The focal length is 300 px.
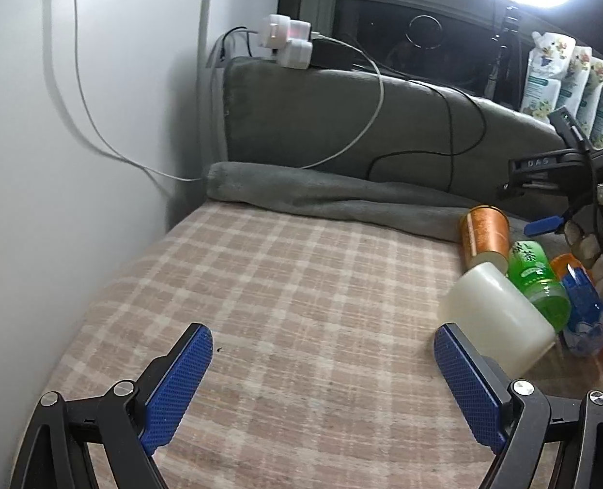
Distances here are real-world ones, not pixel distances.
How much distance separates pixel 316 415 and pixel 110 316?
0.205 metres

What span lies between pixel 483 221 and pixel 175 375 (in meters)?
0.361

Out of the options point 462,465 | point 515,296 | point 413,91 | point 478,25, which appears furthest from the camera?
point 478,25

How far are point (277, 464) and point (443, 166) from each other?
0.396 metres

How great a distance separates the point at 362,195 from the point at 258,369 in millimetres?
269

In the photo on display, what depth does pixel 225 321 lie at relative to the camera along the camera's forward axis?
0.816 feet

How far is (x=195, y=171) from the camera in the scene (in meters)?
0.477

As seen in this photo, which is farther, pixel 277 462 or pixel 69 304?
pixel 69 304

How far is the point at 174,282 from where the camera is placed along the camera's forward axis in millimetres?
284

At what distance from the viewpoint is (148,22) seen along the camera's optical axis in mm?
254

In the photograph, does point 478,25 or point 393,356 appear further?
point 478,25

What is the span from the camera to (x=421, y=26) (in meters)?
0.840

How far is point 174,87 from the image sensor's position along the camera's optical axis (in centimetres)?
35.5

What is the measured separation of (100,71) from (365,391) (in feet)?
1.289

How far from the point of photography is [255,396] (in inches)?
7.56

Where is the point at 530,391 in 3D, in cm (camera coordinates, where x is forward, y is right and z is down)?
(5.8, 6.4, 4.2)

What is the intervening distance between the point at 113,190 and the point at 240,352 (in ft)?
0.802

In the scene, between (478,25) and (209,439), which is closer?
(209,439)

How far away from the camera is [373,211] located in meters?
0.389

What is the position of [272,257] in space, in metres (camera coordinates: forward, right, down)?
(0.329, -0.032, 0.014)

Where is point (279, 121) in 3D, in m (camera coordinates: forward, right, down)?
(0.405, -0.033, -0.178)

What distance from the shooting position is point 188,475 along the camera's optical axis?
0.135 meters

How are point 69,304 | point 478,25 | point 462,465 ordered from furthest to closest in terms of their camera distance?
point 478,25 > point 69,304 > point 462,465
